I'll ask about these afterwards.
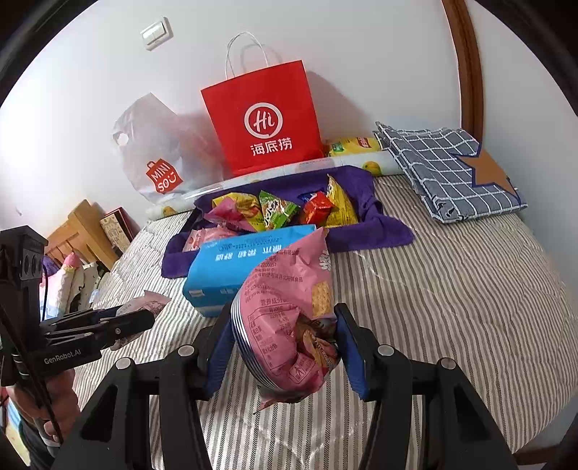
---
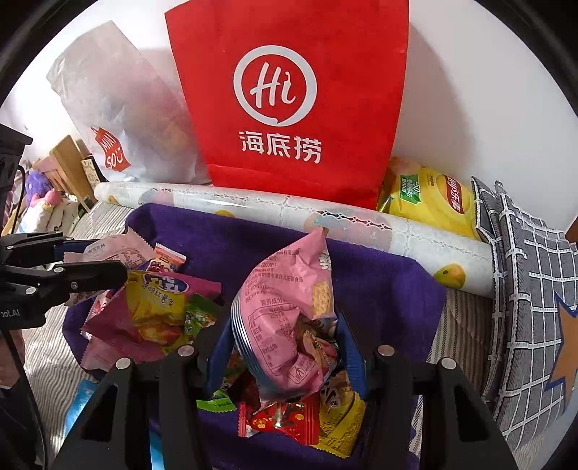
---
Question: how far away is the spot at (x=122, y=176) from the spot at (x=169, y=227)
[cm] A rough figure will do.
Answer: 17 cm

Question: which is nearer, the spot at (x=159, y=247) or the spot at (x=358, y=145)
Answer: The spot at (x=358, y=145)

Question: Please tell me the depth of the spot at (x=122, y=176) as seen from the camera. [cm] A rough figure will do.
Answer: 29 cm

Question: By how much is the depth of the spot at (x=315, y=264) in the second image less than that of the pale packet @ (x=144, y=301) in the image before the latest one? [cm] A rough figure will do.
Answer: 7 cm

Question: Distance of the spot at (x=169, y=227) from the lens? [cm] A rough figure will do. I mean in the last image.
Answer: 25 cm

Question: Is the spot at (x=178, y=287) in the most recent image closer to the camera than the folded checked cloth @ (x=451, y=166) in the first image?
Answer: Yes

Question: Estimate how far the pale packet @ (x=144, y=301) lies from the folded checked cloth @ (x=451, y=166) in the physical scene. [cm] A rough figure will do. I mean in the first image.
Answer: 56 cm

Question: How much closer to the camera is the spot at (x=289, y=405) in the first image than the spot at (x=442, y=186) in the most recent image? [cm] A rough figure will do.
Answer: 6 cm

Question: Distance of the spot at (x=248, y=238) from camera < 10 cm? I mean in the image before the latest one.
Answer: No

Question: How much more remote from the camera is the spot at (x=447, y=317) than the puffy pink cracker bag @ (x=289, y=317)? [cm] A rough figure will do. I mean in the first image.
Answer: 9 cm

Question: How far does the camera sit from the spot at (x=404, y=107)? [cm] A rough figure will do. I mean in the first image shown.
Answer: 44 cm

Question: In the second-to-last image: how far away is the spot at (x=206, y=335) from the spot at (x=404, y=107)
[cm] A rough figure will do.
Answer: 66 cm

